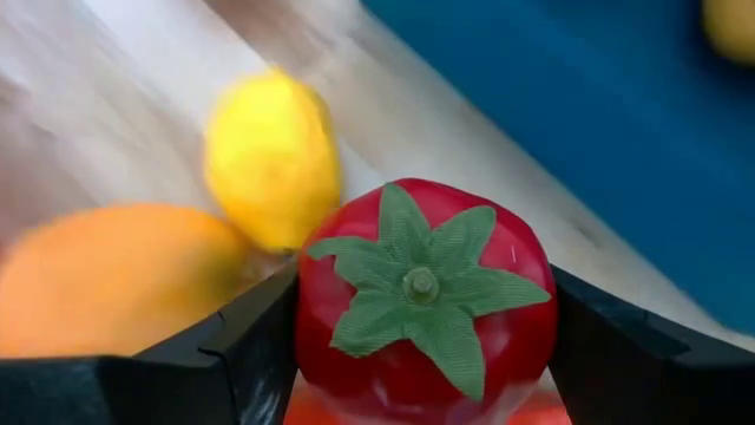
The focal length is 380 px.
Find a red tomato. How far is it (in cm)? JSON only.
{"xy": [383, 383], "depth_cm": 7.6}
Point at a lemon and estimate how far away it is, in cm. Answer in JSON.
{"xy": [271, 154], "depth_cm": 12.8}
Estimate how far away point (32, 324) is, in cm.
11.1
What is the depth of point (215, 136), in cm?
13.8
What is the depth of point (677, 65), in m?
0.183
